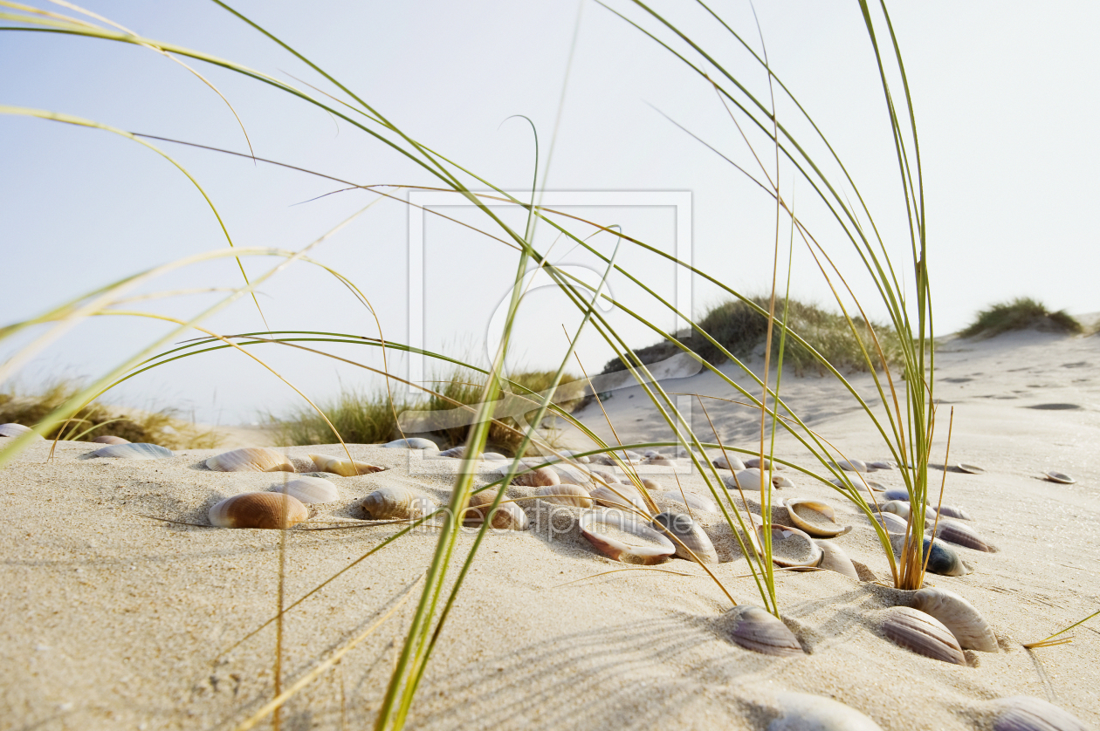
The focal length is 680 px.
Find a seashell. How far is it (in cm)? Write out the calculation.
Position in the image: (257, 511)
Edge pixels: (207, 514), (307, 510)
Size in the image = √((307 − 207)² + (514 − 510)²) = 100 px
True size ≈ 5.9 cm
Depth = focal length × true size / size in the image = 680 × 5.9 / 100 = 40.1 cm
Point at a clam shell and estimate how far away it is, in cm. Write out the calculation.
Position in the image: (819, 714)
Edge pixels: (779, 706), (881, 727)
Size in the image = √((881 − 779)² + (727 − 706)²) = 104 px
True size ≈ 4.3 cm
Depth = focal length × true size / size in the image = 680 × 4.3 / 104 = 28.1 cm
